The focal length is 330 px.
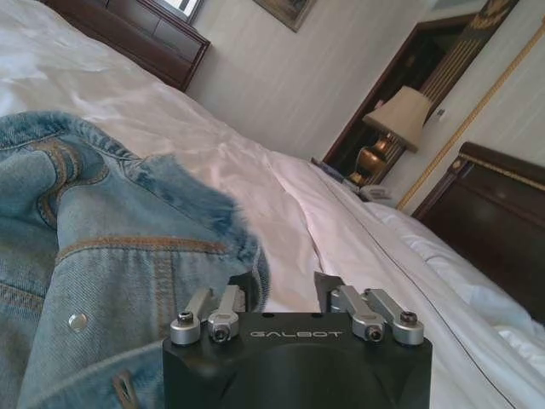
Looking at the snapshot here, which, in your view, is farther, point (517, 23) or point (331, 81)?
point (331, 81)

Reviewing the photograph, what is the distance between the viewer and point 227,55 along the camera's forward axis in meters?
3.10

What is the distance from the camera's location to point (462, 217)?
1.68 m

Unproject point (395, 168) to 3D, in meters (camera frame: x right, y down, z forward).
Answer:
(0.920, -0.275, 2.420)

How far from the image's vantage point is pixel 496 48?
2.10 metres

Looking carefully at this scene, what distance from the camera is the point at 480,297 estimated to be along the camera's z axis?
3.580 ft

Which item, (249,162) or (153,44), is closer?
(249,162)

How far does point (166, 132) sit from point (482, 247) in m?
1.46

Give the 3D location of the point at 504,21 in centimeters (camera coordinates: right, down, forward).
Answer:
(152.9, -119.7, 215.0)

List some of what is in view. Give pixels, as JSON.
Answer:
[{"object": "frayed denim hem", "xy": [197, 214]}]

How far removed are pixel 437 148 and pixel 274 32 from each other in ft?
6.11

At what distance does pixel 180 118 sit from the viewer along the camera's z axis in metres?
1.00

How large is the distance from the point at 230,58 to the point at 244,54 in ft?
0.46

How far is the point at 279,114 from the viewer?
11.069 ft

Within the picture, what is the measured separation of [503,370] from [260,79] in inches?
122.93

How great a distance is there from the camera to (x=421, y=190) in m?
2.06

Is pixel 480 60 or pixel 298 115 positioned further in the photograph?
pixel 298 115

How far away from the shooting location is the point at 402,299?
1.785 ft
